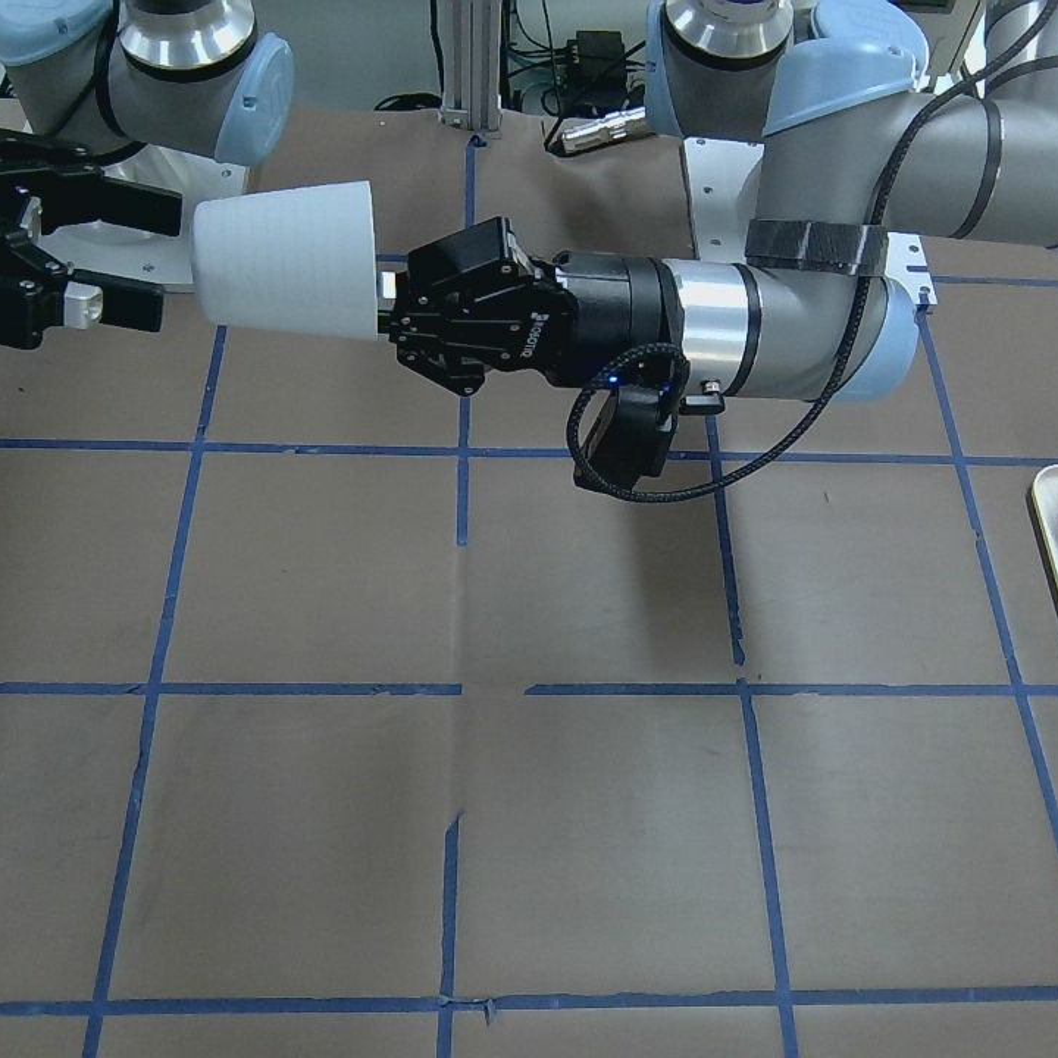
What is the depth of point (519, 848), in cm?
78.9
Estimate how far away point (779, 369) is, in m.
0.575
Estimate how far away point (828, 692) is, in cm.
86.6
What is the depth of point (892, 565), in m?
0.932
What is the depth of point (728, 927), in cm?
76.8
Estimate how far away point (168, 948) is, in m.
0.740
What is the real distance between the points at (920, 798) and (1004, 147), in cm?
50.8
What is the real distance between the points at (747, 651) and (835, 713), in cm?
8.8
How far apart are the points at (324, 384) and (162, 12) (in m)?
0.338
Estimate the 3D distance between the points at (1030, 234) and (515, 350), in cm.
29.6
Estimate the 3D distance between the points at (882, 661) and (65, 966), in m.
0.681
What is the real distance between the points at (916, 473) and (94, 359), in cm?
80.3
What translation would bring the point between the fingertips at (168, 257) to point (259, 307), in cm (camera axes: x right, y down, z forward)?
4.4, 2.4, 0.0
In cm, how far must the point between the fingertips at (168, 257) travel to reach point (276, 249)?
5.8
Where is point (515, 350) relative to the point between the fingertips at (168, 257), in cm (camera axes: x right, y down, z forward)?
16.4, 3.0, 7.9
